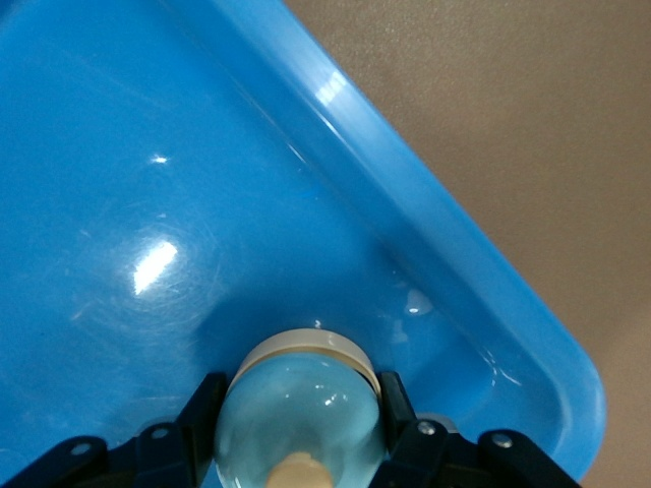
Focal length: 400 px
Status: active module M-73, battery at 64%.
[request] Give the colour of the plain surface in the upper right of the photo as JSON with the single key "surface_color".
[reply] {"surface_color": "tan"}
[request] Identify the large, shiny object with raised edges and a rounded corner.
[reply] It is a blue tray.
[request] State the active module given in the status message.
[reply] The active module is M-73.
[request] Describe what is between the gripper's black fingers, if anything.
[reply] A glossy, rounded light-blue object with a cream rim is between the fingers.
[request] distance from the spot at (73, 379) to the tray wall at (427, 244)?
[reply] about 5.5 inches
